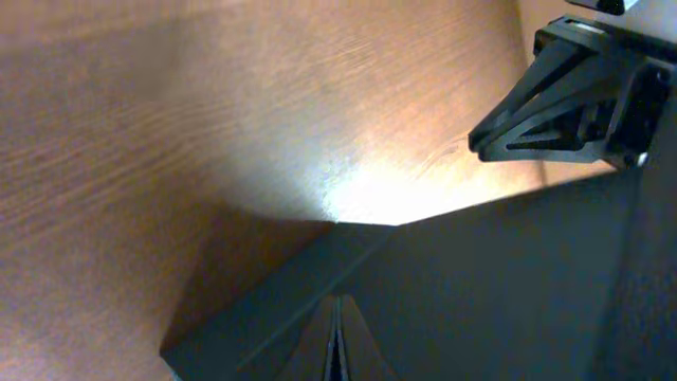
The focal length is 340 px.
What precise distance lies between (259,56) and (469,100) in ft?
1.336

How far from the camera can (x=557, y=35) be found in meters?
0.207

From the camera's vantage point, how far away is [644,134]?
19.4 centimetres

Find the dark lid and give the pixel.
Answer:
(497, 286)

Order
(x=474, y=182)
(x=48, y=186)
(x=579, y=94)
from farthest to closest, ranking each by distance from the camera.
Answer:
(x=474, y=182) → (x=48, y=186) → (x=579, y=94)

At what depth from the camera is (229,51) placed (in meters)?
0.287

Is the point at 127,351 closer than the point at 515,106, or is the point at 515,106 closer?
the point at 515,106

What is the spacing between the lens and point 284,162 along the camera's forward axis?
32.6cm

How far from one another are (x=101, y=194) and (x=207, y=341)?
124 millimetres

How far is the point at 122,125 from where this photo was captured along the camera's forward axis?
0.234 metres

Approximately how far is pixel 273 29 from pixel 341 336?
31.1cm

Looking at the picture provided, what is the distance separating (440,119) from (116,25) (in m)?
0.420

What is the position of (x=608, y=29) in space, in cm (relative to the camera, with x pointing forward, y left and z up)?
(19.8, -15.7, 9.5)

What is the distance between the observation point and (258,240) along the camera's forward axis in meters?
0.308

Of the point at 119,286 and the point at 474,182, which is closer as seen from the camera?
the point at 119,286

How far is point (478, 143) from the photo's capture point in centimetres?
21.4

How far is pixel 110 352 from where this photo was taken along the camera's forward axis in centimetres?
22.9

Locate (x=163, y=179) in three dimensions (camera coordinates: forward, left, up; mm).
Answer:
(252, 130, 9)
